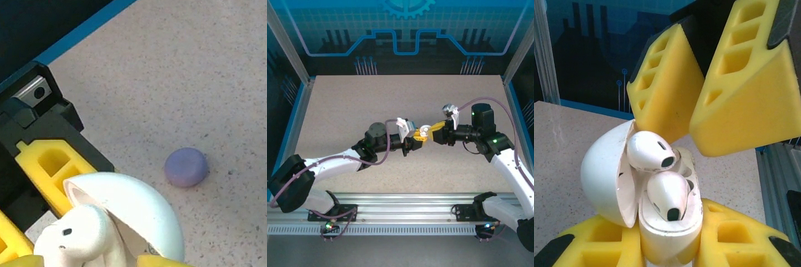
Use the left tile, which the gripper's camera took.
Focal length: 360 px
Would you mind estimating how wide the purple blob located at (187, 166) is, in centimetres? 4.9 centimetres
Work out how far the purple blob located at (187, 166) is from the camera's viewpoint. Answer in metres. 0.406 metres
